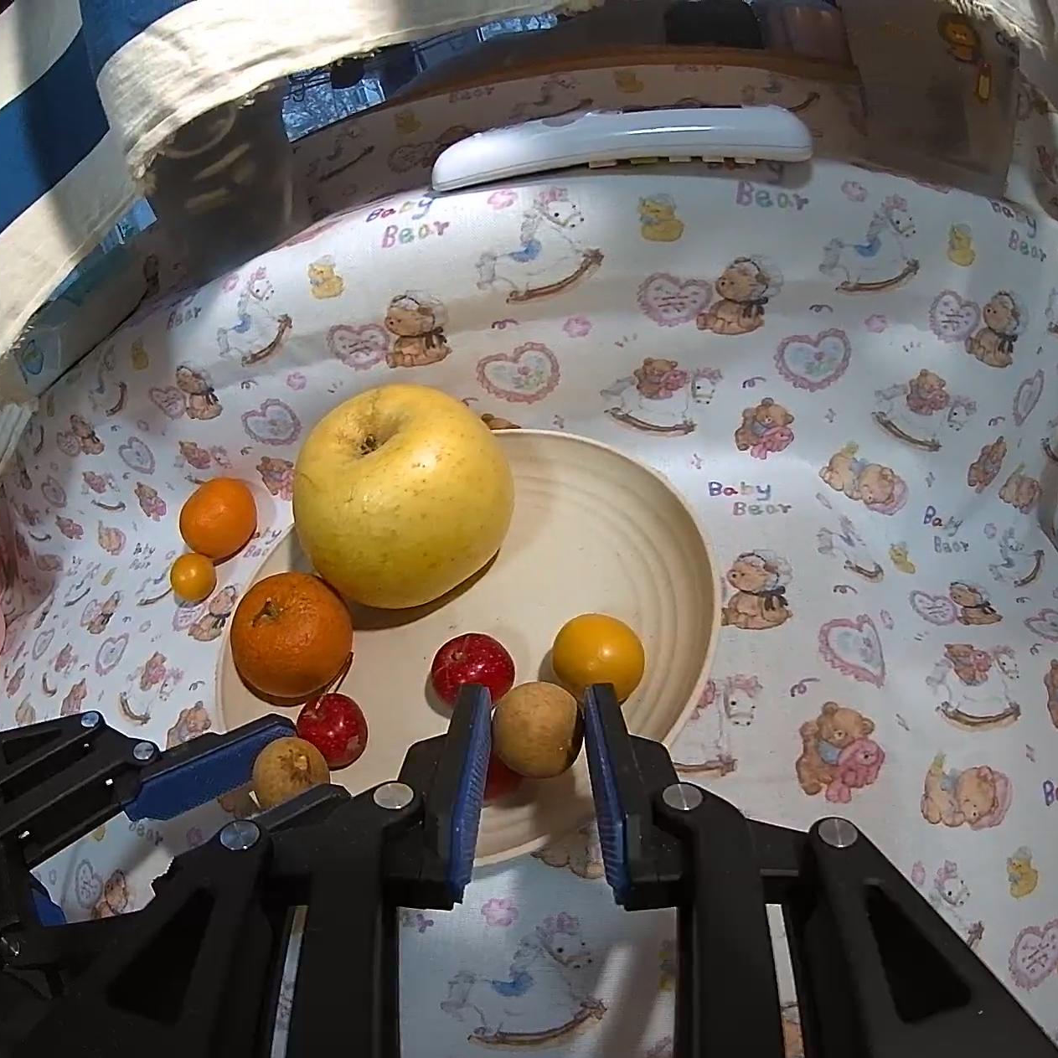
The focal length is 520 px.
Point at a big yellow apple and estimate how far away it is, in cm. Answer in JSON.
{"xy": [404, 486], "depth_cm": 15.8}
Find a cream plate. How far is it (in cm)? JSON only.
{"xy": [604, 534], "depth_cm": 21.4}
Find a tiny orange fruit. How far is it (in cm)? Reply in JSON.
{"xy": [218, 519], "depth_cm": 24.8}
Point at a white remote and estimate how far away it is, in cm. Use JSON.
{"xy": [511, 157], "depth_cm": 13.9}
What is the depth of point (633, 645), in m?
0.153
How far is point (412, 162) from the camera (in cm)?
21.8
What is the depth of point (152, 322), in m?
0.195
